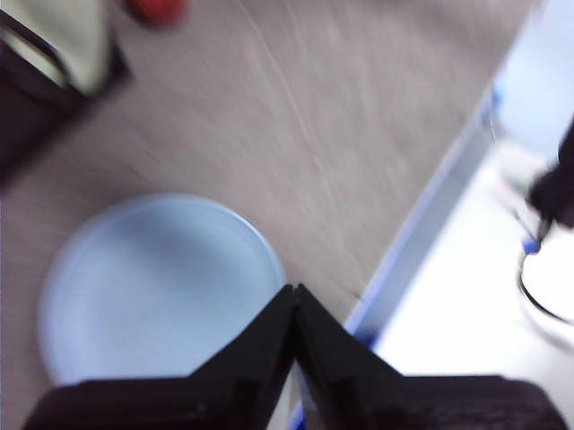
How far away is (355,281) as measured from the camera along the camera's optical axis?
1.235ft

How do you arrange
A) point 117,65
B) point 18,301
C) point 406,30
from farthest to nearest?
point 406,30, point 117,65, point 18,301

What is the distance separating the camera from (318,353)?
0.284 ft

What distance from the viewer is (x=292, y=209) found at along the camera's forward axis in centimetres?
39.7

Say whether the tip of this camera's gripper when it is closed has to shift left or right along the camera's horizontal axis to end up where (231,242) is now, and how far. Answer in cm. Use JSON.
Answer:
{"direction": "left", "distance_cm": 5.8}

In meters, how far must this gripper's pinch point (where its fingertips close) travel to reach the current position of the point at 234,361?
0.041

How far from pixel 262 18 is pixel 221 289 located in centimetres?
32.3

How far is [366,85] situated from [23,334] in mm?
410

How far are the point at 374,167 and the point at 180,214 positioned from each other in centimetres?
19.9

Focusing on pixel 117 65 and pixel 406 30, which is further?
pixel 406 30

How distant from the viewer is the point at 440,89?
0.462 m

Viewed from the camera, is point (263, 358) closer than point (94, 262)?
Yes

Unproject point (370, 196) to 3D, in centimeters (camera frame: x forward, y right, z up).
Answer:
(40.9, 7.7, 1.9)

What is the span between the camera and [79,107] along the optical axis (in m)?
0.424

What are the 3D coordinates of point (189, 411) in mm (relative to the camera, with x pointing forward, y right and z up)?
(52, -13, -25)

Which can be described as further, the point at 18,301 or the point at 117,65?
the point at 117,65

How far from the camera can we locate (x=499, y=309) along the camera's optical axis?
42.6cm

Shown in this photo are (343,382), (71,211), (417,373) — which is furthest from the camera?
(417,373)

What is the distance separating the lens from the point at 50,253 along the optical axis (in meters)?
0.367

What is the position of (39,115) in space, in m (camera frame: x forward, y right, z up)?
(0.406, -0.253, 0.100)

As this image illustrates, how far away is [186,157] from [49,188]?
0.130 metres

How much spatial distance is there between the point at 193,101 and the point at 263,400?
0.406 m

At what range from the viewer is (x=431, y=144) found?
435 millimetres

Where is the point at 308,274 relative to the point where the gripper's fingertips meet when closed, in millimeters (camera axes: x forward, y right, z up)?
(252, 12, -25)

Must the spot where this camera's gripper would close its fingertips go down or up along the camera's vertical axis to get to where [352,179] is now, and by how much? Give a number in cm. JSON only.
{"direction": "up", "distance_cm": 6.6}

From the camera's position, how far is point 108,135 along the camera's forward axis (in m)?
0.414

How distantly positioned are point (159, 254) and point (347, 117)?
0.787ft
